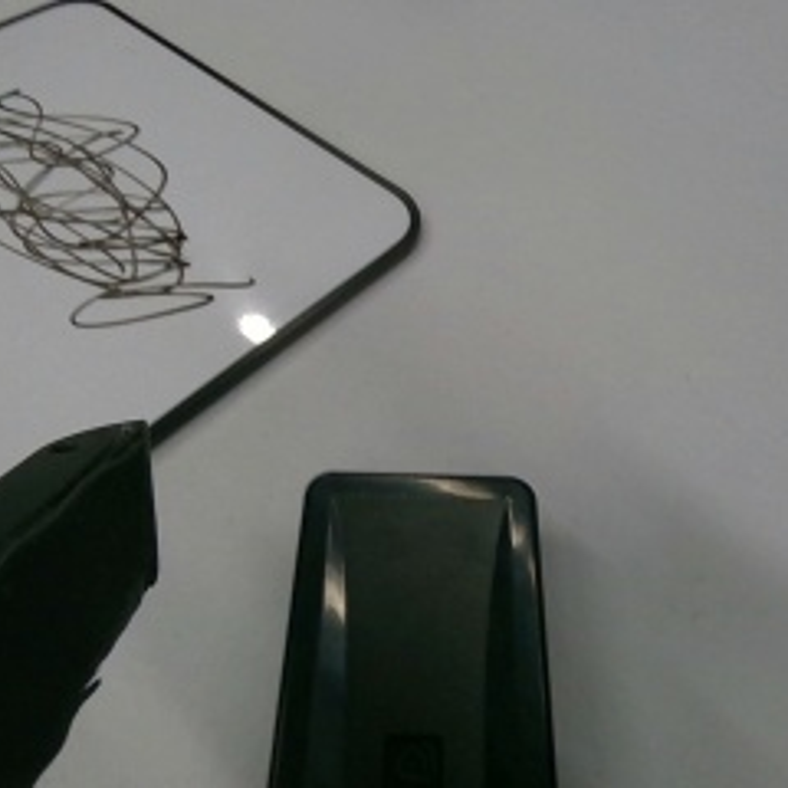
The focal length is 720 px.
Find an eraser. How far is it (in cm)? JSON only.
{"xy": [415, 632], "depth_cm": 13.4}
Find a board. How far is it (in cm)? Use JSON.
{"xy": [44, 211], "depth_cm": 22.8}
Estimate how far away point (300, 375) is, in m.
0.197
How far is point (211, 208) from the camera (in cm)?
23.0
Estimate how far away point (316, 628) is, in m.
0.135
